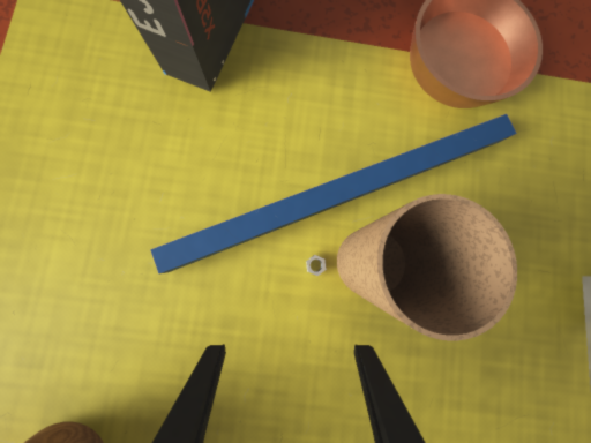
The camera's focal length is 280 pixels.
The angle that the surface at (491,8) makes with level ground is 72 deg.
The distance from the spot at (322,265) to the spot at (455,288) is 6 centimetres.
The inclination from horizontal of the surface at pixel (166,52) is 90 deg.
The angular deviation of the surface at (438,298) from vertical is 2 deg.
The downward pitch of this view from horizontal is 81 deg.
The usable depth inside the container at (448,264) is 7 centimetres.
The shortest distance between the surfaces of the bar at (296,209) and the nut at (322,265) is 2 centimetres.
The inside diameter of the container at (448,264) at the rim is 4 centimetres.
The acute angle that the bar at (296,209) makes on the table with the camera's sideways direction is 22 deg.
